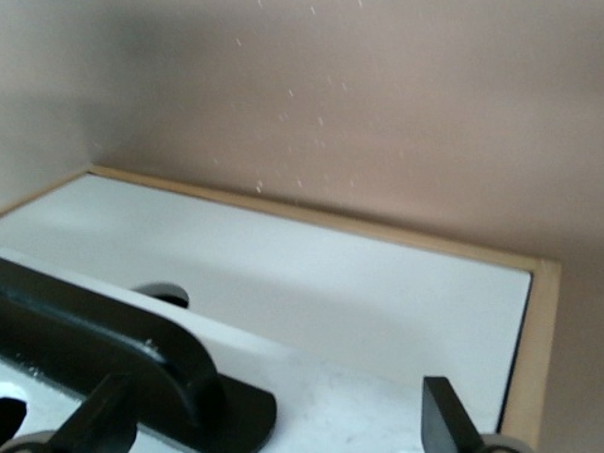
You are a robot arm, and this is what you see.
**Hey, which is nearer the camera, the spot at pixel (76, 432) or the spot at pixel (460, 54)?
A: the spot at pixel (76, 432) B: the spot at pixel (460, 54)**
A: the spot at pixel (76, 432)

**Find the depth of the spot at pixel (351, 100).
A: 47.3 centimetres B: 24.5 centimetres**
B: 24.5 centimetres

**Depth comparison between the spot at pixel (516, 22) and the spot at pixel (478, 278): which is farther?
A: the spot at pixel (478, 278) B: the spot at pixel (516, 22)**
A: the spot at pixel (478, 278)

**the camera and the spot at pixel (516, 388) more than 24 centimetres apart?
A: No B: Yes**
A: No

